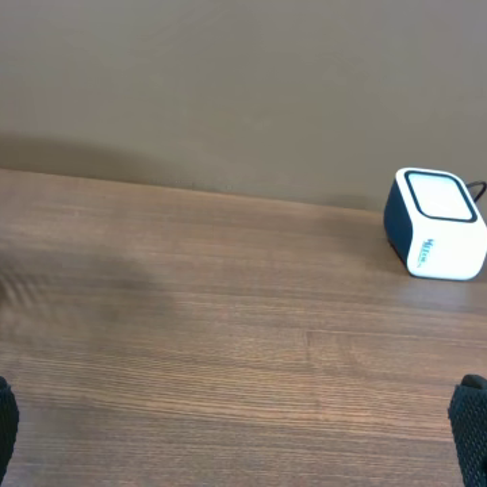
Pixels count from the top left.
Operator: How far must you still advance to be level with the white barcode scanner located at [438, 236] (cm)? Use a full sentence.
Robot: The approach-axis offset between the TCP and the white barcode scanner located at [438, 236] is 36 cm.
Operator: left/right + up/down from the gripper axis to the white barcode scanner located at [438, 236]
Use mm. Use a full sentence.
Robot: The alignment correction needed for the white barcode scanner located at [438, 236] in the gripper's own frame is 217 mm right and 126 mm down.
